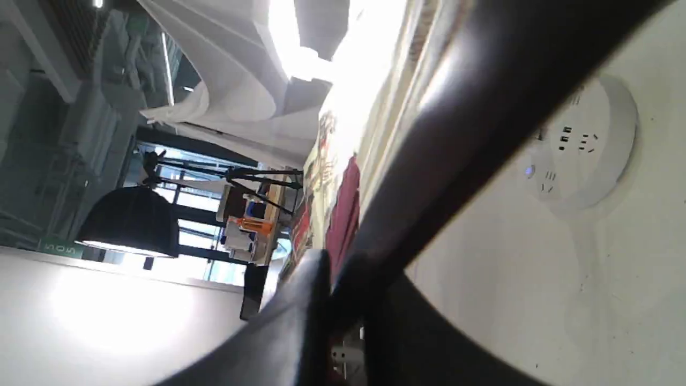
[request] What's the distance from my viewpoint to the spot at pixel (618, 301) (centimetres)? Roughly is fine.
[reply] Around 43 cm
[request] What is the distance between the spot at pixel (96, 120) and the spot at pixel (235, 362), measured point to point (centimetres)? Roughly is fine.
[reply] Around 607 cm
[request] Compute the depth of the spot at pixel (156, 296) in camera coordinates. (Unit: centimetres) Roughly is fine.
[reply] Around 358 cm
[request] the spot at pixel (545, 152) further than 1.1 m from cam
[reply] No
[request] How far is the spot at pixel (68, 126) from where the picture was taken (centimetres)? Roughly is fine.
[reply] Around 498 cm
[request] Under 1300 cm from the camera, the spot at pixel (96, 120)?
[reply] Yes
